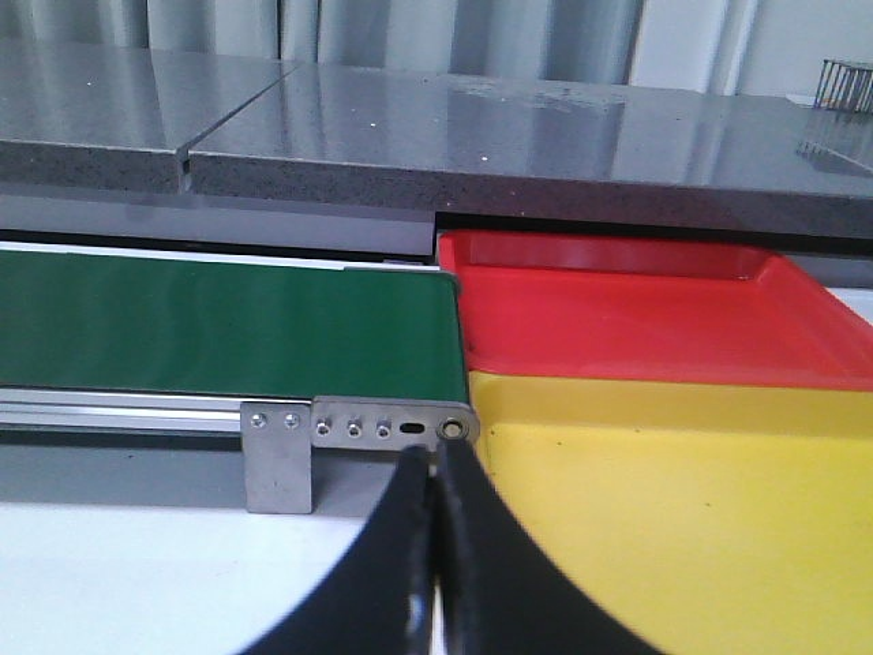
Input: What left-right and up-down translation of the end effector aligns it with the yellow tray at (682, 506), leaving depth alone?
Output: right: 0.131 m; down: 0.157 m
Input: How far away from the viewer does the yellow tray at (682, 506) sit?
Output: 0.367 m
